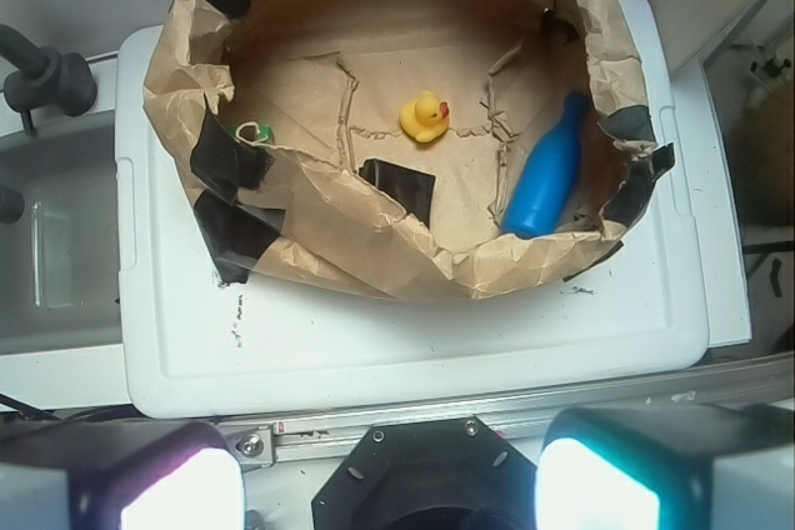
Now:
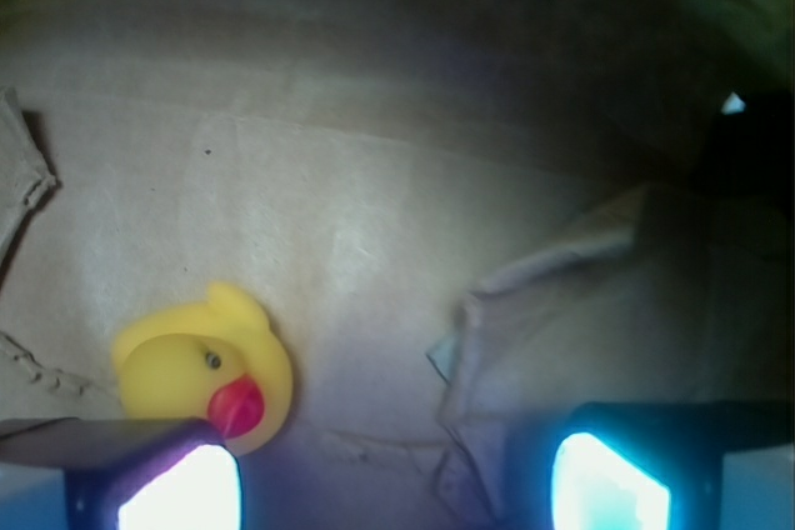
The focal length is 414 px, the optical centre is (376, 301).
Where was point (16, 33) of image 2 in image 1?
[322, 37]
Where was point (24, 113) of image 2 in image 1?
[335, 63]
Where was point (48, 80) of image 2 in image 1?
[340, 51]
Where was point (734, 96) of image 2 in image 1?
[547, 6]
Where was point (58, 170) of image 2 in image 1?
[355, 77]
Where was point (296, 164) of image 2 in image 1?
[427, 59]
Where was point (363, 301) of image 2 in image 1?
[457, 91]
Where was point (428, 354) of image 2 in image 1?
[480, 101]
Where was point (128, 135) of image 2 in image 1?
[374, 63]
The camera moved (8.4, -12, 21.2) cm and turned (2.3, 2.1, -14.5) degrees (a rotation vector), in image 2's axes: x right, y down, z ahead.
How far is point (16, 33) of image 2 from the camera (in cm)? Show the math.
In image 1: (322, 37)
Lens distortion: too large to triangulate
Estimated depth ≈ 8.5 cm
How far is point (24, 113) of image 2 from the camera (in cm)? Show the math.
In image 1: (335, 63)
Lens distortion: too large to triangulate
Estimated depth ≈ 8.7 cm
